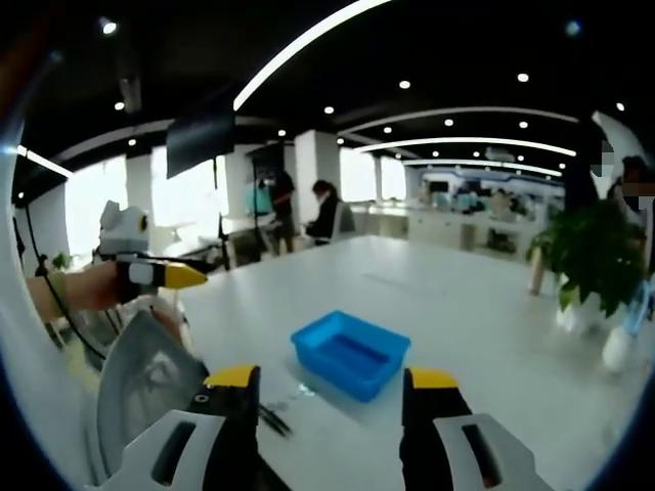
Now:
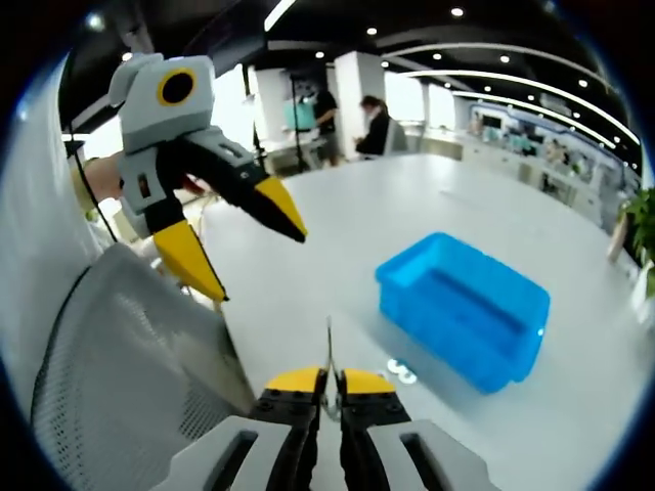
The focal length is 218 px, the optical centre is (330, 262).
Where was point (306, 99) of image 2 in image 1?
[266, 181]
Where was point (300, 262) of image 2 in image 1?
[252, 333]
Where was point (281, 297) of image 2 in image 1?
[241, 353]
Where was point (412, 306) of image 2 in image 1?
[310, 353]
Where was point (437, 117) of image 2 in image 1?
[387, 190]
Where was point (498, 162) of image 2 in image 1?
[442, 227]
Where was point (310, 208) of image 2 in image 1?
[261, 294]
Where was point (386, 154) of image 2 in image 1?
[333, 237]
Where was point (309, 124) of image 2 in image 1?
[267, 208]
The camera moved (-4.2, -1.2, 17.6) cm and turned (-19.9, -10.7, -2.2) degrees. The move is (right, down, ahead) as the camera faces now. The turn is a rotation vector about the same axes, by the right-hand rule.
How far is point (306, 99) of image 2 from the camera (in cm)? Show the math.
Same point in image 1: (266, 181)
Lens distortion: too large to triangulate
Depth by eye ≈ 157.1 cm
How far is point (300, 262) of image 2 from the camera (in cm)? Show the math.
Same point in image 1: (252, 333)
Lens distortion: too large to triangulate
Depth by eye ≈ 31.7 cm
